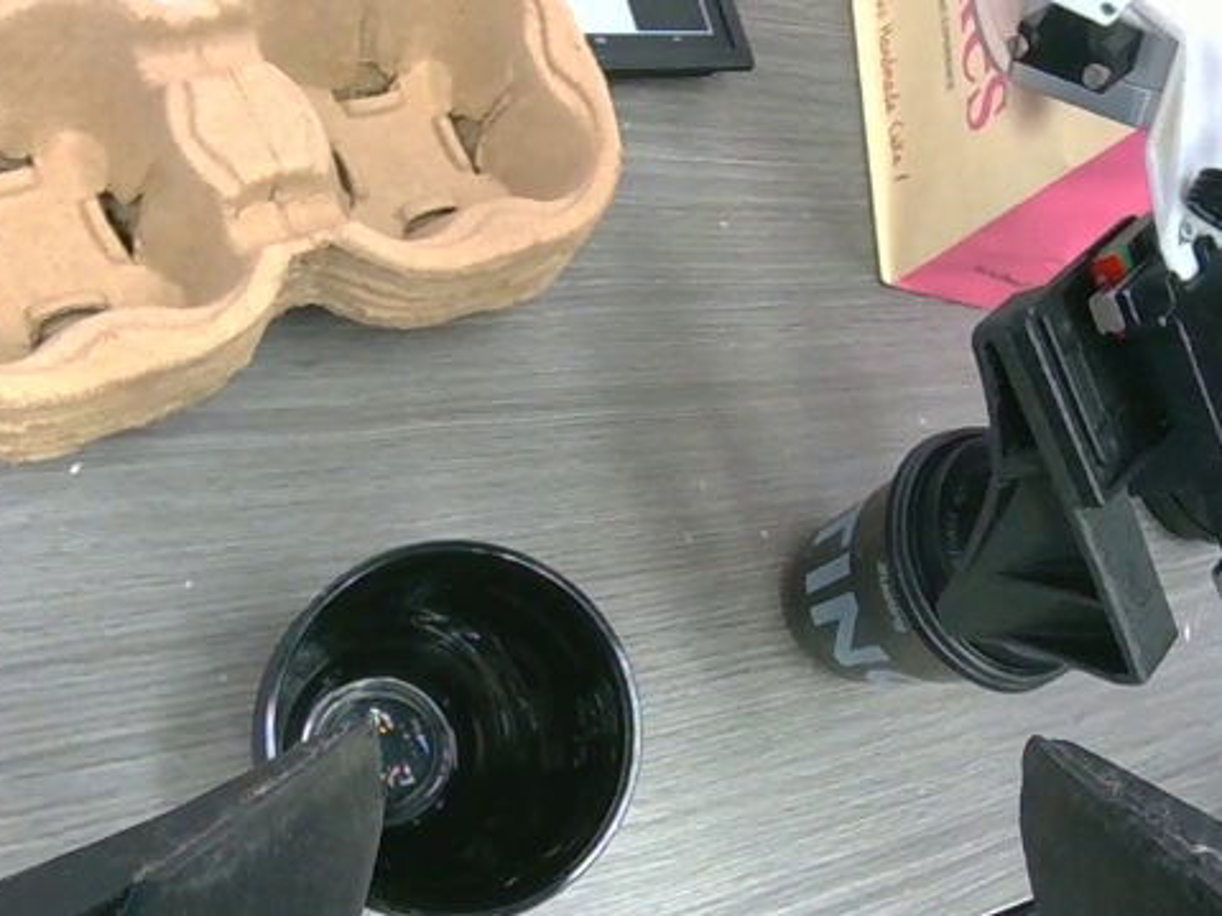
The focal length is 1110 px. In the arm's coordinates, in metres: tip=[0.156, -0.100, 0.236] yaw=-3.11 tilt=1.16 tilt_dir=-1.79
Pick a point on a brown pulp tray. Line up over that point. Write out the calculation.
Brown pulp tray: at (59, 184)
Going straight down, the gripper lands at: (348, 816)
Error right in the image ~ -0.096 m
Error up in the image ~ 0.163 m
Image right, in the arm's axes = (cos(yaw), sin(yaw)) = (cos(-3.11), sin(-3.11)) = (-1.000, -0.032)
Image up, in the arm's axes = (-sin(yaw), cos(yaw)) = (0.032, -1.000)
Move = error right * image right + error up * image up = -0.096 * (-1.000, -0.032) + 0.163 * (0.032, -1.000) = (0.101, -0.160) m
Goal = tip + move = (0.156, -0.100) + (0.101, -0.160) = (0.257, -0.260) m
Distance to move = sqrt(0.101**2 + (-0.160)**2) = 0.189 m
Lined up to begin with (within 0.02 m)? 0.189 >= 0.02, so no
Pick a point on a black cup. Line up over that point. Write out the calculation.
Black cup: at (450, 644)
Going straight down, the gripper lands at: (348, 816)
Error right in the image ~ 0.016 m
Error up in the image ~ 0.048 m
Image right, in the arm's axes = (cos(yaw), sin(yaw)) = (cos(-3.11), sin(-3.11)) = (-1.000, -0.032)
Image up, in the arm's axes = (-sin(yaw), cos(yaw)) = (0.032, -1.000)
Move = error right * image right + error up * image up = 0.016 * (-1.000, -0.032) + 0.048 * (0.032, -1.000) = (-0.014, -0.049) m
Goal = tip + move = (0.156, -0.100) + (-0.014, -0.049) = (0.142, -0.149) m
Distance to move = sqrt((-0.014)**2 + (-0.049)**2) = 0.051 m
Lined up to begin with (within 0.02 m)? 0.051 >= 0.02, so no
